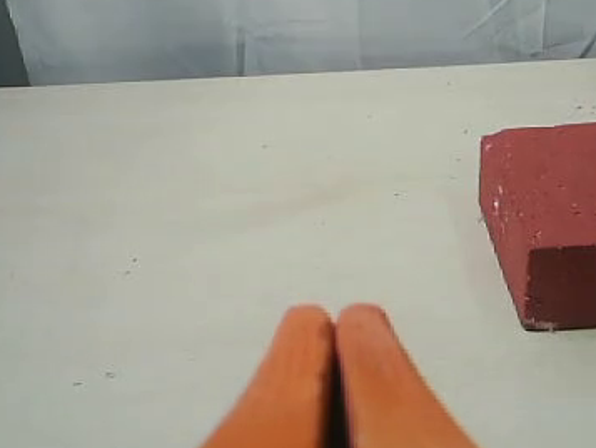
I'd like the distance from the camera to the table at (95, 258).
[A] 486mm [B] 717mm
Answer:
A
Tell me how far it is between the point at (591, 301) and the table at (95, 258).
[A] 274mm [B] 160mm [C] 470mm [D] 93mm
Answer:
A
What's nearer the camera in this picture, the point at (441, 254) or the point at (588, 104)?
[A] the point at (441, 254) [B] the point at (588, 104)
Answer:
A
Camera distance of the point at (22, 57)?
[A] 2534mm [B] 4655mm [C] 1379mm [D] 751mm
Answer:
D
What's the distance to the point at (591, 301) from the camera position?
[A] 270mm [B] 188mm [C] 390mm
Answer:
C
